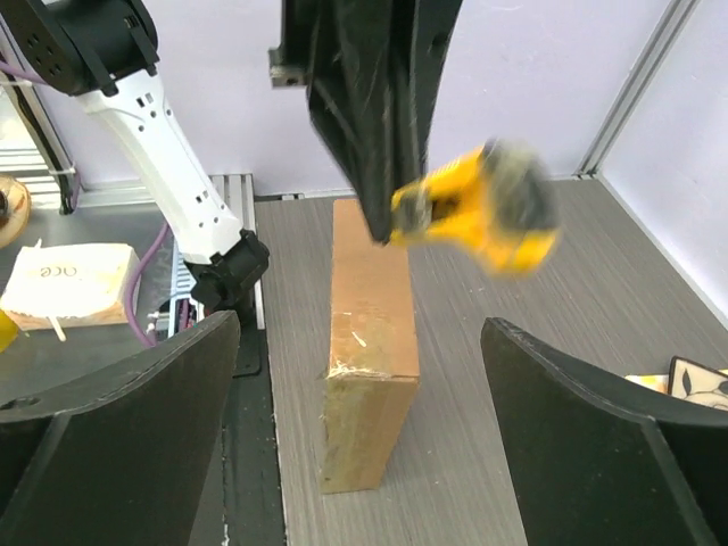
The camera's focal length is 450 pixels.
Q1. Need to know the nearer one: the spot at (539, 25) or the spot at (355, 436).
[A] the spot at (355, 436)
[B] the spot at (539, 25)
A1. A

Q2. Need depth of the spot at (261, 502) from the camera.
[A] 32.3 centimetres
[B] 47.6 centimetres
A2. B

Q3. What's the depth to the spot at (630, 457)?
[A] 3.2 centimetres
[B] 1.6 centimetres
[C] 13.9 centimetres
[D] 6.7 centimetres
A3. D

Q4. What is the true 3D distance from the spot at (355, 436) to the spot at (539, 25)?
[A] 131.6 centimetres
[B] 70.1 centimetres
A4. B

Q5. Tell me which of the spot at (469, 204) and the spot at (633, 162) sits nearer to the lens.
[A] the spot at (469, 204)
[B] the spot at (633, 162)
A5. A

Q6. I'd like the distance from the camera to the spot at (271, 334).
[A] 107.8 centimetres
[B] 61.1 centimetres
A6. B

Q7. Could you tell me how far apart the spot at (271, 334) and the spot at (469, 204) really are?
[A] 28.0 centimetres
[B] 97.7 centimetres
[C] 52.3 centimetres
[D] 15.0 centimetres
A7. C

